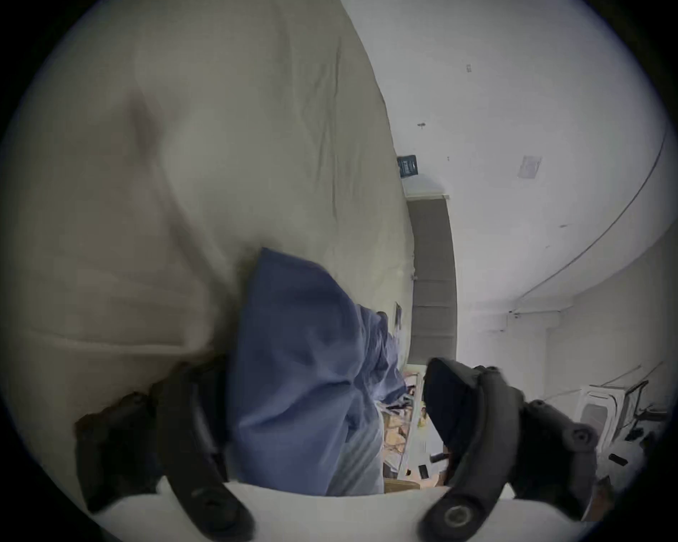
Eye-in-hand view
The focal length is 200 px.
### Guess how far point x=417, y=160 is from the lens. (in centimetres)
111.8 cm from the camera.

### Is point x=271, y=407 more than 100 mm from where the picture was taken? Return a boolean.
false

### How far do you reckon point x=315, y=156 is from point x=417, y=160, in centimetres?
125.3 cm or so.

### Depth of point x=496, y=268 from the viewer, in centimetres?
I'd estimate 227.3 cm.

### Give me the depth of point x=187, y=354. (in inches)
2.5 in from the camera.

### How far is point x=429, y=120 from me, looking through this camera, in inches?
Point x=429, y=120 sits about 32.7 in away.

